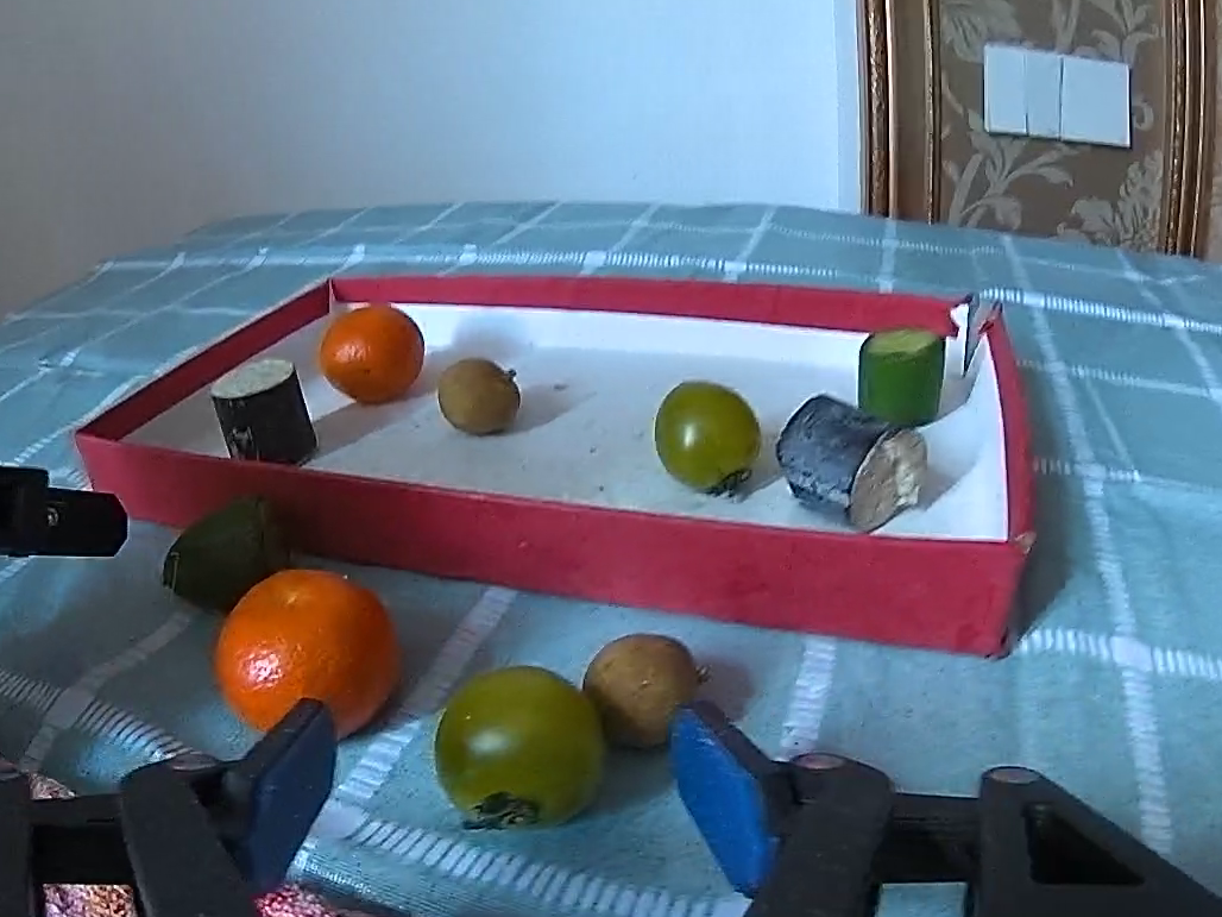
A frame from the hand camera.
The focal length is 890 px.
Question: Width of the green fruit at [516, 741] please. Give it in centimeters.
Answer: around 3.4 cm

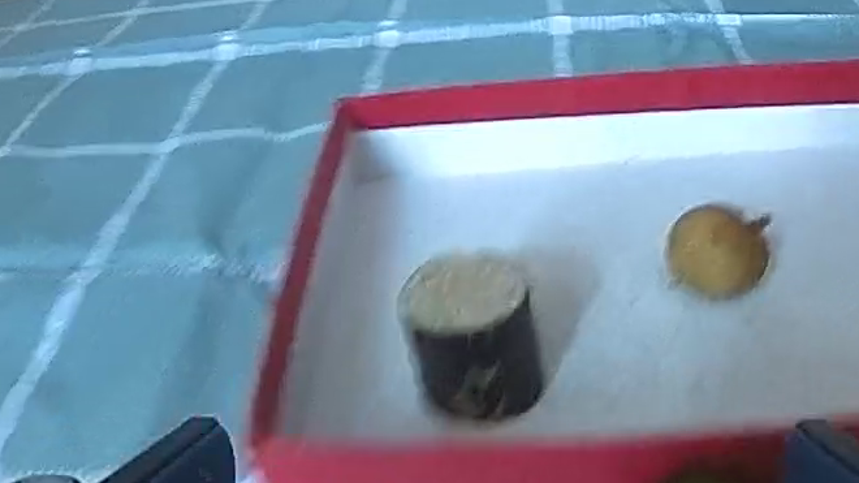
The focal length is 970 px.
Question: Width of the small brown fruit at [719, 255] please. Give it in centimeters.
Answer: around 3.2 cm

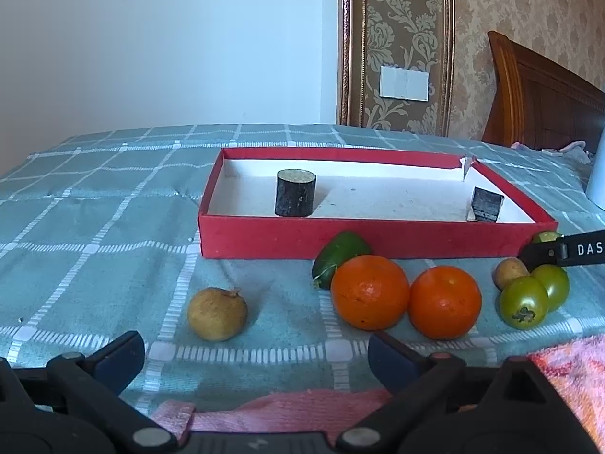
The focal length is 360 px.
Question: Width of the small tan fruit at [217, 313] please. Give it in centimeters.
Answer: around 3.1 cm

